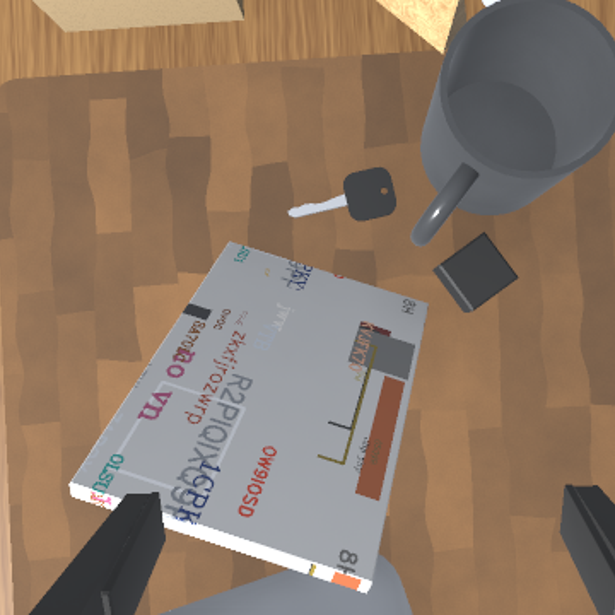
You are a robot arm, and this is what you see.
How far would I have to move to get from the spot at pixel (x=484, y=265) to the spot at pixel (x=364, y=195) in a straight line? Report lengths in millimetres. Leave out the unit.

77

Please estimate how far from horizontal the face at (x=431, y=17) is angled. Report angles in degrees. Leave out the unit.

90

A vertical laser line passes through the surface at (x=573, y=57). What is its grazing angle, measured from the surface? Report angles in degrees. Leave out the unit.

0

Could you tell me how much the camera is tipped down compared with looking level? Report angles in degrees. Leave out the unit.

85

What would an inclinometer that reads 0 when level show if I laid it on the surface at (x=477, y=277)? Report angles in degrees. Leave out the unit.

0

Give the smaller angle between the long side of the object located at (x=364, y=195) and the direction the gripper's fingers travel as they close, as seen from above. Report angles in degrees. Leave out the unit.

12

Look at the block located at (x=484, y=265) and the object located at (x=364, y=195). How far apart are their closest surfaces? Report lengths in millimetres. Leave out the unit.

38

